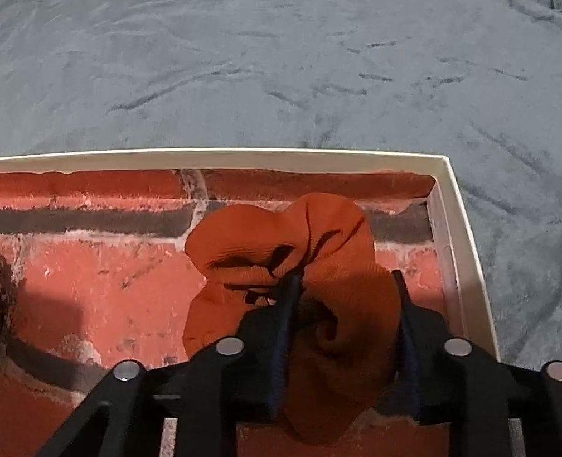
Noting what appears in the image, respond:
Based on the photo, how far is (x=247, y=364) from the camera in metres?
0.075

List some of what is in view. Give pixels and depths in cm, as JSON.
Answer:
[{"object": "orange scrunchie", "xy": [282, 233], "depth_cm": 11.1}]

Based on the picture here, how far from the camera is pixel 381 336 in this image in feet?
0.282

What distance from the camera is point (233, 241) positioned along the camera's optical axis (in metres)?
0.111

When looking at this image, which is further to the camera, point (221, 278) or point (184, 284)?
point (184, 284)

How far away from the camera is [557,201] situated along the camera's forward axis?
159 millimetres

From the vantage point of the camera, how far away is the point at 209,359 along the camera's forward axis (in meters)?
0.074

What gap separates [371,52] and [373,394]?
24.9cm

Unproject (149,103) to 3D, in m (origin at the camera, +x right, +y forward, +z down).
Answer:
(-0.096, 0.220, -0.085)

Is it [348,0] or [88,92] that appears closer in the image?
[88,92]

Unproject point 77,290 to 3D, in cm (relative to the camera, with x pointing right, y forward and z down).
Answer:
(-10.4, 15.2, 3.3)

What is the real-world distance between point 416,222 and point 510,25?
0.317 meters

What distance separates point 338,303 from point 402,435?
0.073 metres

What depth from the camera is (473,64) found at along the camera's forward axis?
0.235 m

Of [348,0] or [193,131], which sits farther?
[348,0]

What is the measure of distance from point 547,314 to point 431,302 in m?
0.065

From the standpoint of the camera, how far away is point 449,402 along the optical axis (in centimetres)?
5.9

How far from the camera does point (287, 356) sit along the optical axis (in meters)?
0.085
